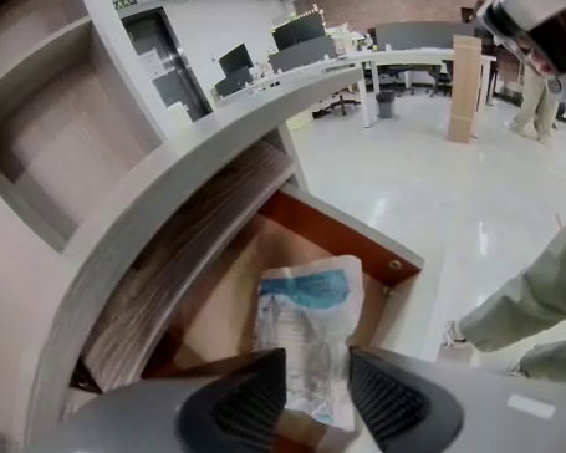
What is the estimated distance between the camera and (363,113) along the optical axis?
177.4 centimetres

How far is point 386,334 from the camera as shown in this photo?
0.12 m

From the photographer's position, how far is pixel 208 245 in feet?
0.37

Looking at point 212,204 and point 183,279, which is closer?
point 183,279

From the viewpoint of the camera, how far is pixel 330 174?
141.0 centimetres

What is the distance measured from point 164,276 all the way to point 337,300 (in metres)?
0.10

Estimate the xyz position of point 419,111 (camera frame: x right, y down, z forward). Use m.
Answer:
(1.688, -1.609, 1.920)

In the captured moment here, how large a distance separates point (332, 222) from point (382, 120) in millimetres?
2485

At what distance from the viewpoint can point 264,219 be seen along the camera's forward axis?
0.20m

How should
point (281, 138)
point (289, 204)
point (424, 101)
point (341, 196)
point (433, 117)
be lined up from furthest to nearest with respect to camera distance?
point (424, 101)
point (433, 117)
point (341, 196)
point (289, 204)
point (281, 138)

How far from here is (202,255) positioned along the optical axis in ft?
0.36

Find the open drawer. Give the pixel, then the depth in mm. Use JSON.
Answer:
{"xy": [347, 219], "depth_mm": 142}

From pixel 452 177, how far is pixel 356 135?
3.650 ft

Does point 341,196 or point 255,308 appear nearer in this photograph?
point 255,308

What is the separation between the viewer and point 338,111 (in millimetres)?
2608

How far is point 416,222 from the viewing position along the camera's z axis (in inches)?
32.70

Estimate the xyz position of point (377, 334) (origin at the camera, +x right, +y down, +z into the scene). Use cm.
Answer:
(8.3, 9.6, 13.6)

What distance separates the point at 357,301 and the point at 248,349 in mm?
101
